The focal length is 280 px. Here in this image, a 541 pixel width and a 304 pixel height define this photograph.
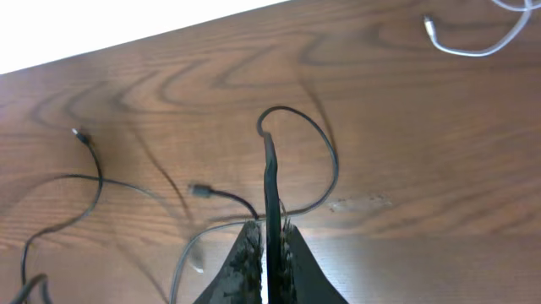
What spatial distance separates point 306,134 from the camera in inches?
15.35

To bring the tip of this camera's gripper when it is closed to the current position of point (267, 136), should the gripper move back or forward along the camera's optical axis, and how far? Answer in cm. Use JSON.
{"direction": "forward", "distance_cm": 29.7}

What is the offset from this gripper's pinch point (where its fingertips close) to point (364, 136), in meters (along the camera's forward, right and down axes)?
(0.275, 0.131, -0.054)

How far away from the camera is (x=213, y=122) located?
0.429 m

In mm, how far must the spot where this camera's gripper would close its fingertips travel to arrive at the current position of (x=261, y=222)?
309

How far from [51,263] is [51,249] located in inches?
1.01

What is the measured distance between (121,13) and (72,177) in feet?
0.993

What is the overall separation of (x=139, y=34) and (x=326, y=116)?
0.347 meters

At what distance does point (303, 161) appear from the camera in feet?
1.277

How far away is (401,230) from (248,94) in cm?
28.4

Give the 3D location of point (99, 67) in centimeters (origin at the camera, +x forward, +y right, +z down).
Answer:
(49.4, -30.6, -15.2)

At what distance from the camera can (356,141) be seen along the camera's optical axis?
1.220ft

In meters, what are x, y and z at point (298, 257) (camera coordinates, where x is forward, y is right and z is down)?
(0.073, 0.008, 0.028)

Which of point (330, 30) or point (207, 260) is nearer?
point (330, 30)

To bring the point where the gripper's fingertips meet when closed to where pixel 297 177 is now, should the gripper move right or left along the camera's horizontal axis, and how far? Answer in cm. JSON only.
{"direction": "right", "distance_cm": 4.2}

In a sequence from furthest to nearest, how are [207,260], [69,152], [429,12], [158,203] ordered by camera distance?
[69,152]
[158,203]
[207,260]
[429,12]

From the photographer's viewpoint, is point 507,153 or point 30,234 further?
point 30,234

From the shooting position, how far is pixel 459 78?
1.127 ft

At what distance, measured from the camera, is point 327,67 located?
15.27 inches

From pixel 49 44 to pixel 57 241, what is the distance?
0.351 meters

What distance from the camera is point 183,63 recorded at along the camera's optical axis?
44.8 cm

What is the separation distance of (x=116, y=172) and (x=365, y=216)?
16.10 inches

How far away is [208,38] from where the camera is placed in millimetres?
439

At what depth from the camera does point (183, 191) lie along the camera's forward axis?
1.429 feet

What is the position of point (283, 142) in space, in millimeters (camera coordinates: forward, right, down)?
(398, 23, -12)

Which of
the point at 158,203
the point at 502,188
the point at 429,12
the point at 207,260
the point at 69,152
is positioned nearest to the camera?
the point at 502,188

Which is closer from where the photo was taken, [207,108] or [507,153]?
[507,153]
